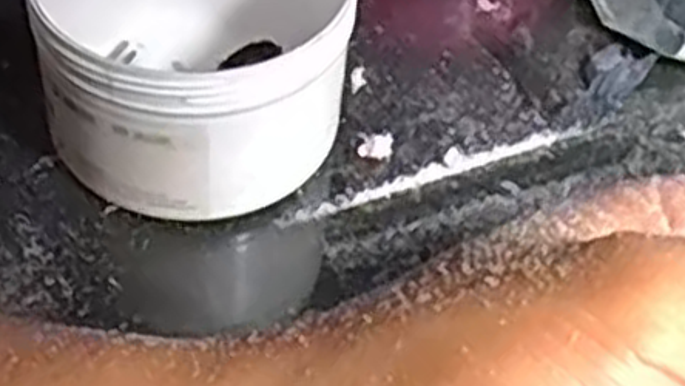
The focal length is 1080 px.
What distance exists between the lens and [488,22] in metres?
0.380

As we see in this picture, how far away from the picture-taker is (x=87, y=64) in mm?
268

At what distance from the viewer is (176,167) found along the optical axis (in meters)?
0.287

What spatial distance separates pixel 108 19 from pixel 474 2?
131 mm

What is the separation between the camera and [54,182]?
313mm

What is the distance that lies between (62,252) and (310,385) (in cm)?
15.7

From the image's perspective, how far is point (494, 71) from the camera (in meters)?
0.364

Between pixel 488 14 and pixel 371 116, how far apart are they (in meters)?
0.070

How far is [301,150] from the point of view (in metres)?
0.312

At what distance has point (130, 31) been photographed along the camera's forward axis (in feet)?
1.144

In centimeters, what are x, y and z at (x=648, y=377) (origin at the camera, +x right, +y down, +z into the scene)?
(4.1, 2.5, 15.2)

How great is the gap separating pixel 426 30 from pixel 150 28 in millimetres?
96

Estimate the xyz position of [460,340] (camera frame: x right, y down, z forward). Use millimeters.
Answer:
(17, 21, 156)

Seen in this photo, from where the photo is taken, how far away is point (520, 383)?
150 millimetres

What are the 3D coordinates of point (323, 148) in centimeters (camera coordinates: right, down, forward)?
(-0.6, -1.3, 32.1)

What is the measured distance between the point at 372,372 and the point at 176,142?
0.441 ft

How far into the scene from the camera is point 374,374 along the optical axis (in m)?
0.159
